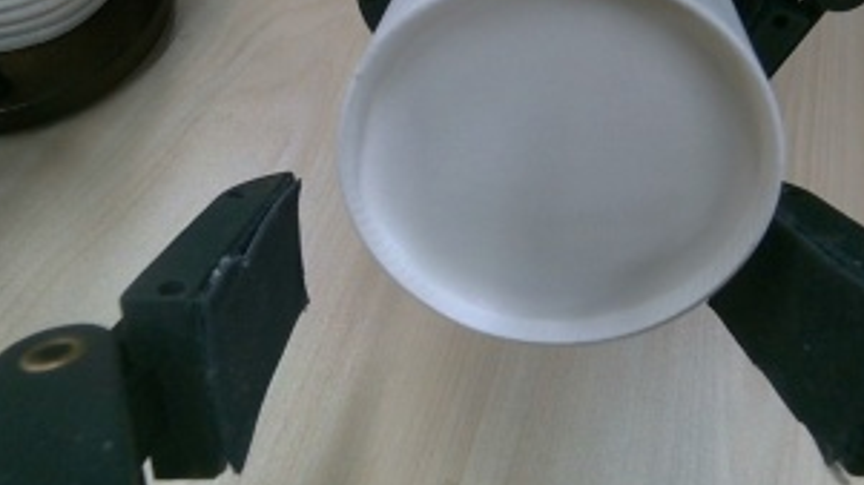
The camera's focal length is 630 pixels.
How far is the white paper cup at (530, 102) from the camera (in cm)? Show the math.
Actual span ≈ 4.6 cm
Endpoints: (343, 178), (738, 20)
Span in pixels = √((738 − 343)² + (178 − 20)²) = 425 px
Depth = focal length × actual span / span in pixels = 630 × 4.6 / 425 = 6.8 cm
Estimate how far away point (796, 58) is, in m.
0.265
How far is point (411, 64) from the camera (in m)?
0.067
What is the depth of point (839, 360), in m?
0.071
